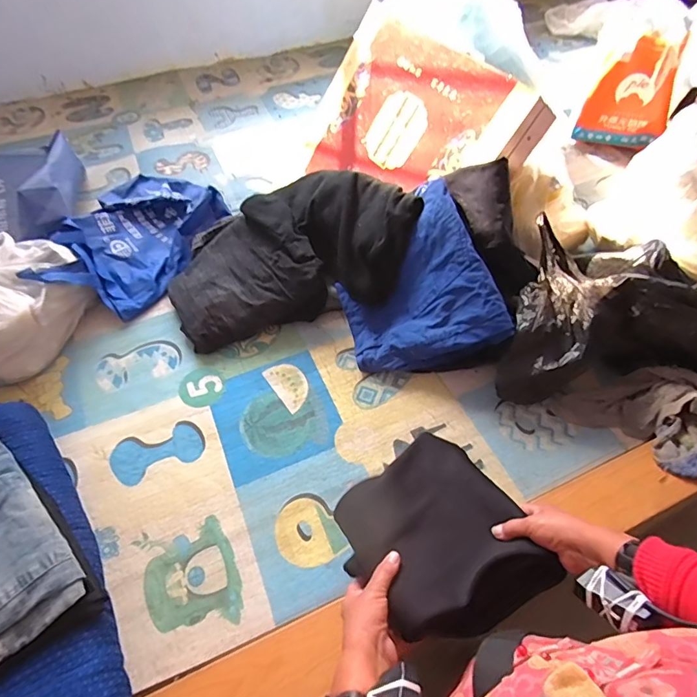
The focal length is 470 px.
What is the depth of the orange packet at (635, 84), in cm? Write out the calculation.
Edges: (646, 34), (618, 148)
Physical span ≈ 28.5 cm
Span in the image = sqrt((646 - 618)^2 + (148 - 34)^2) = 117 px
Depth = focal length * physical span / span in the image = 470 * 28.5 / 117 = 114.5 cm
